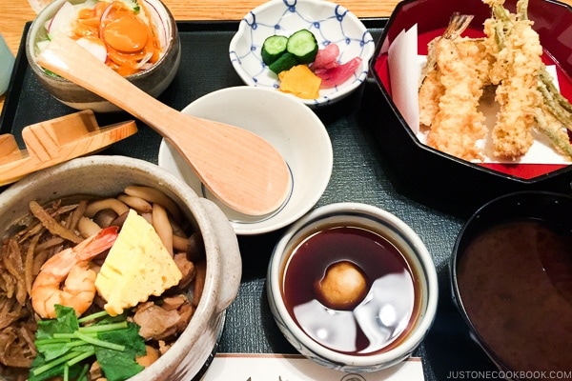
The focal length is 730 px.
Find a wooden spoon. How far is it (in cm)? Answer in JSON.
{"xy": [190, 134], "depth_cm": 48.8}
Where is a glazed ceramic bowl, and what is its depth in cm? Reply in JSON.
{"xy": [278, 133], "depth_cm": 53.7}
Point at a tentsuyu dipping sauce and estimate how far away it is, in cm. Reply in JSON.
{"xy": [368, 308], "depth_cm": 46.5}
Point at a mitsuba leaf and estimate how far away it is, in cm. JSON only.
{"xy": [58, 323], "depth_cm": 39.7}
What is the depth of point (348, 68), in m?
0.574
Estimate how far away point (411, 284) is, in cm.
46.8
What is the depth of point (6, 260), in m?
0.413
